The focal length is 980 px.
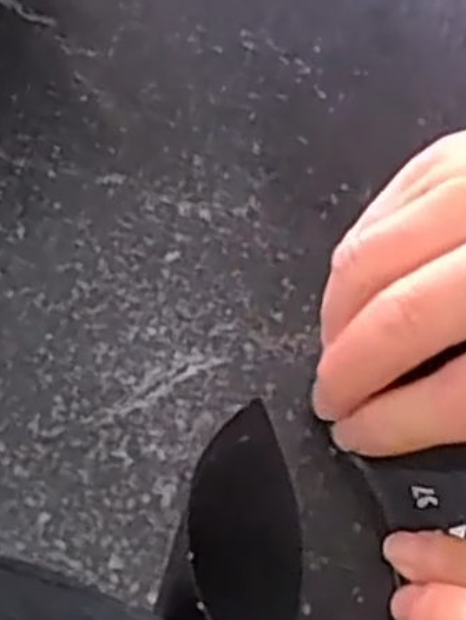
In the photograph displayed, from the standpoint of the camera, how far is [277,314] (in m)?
0.295

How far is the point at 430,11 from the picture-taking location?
350 millimetres

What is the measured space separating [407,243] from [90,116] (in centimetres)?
13.5

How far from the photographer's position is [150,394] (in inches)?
11.13

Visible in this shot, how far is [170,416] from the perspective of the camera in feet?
0.917

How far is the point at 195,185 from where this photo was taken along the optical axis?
31.4 centimetres

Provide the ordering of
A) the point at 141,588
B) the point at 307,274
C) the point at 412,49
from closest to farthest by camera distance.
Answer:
1. the point at 141,588
2. the point at 307,274
3. the point at 412,49

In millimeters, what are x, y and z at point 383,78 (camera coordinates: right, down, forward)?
(52, -81, 336)

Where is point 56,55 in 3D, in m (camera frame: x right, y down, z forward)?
(-0.062, -0.089, 0.338)

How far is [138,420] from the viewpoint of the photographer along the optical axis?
279 millimetres

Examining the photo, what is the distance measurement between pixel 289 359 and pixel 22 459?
8.1 cm

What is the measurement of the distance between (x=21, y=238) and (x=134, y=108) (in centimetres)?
6.1

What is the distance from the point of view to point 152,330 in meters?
0.292

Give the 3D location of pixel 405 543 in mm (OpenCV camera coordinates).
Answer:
(44, 60, 256)

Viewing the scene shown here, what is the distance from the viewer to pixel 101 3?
1.146 feet

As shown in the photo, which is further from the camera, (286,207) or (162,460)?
(286,207)

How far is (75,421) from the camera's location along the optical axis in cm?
27.9

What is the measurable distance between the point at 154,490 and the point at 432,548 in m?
0.075

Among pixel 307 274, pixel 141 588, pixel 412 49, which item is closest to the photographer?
pixel 141 588

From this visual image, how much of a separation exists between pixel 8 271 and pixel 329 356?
109mm

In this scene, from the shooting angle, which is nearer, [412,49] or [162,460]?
[162,460]

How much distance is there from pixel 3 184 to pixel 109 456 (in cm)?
9.9
